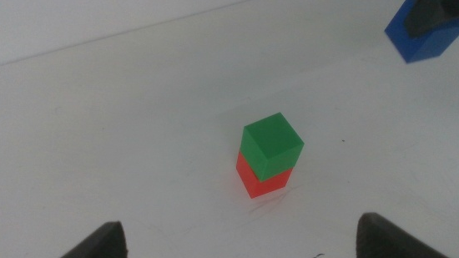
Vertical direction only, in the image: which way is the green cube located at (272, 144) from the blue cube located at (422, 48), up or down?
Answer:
down
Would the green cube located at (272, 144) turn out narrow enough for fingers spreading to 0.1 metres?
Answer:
Yes
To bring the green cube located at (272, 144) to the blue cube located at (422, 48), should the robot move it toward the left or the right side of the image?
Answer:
right
